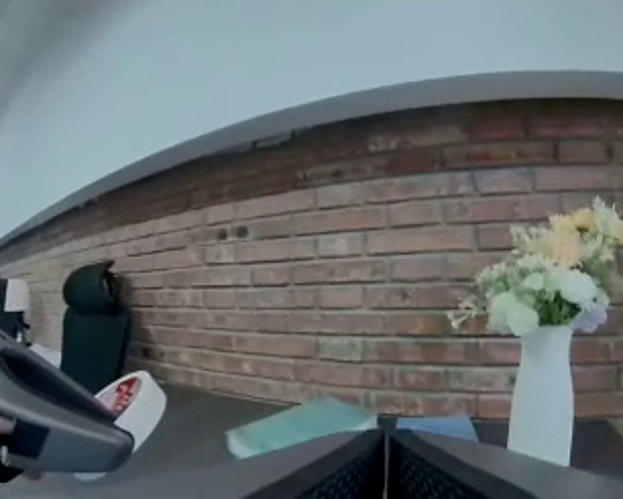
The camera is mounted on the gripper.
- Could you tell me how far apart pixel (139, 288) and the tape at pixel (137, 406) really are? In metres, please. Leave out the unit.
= 0.976
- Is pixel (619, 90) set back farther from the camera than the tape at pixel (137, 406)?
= yes
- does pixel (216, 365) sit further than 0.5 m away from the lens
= yes
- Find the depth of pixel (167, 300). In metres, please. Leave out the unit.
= 0.963
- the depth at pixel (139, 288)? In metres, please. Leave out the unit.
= 1.043
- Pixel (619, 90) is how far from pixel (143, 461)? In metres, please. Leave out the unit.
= 1.131
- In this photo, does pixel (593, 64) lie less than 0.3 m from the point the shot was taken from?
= no
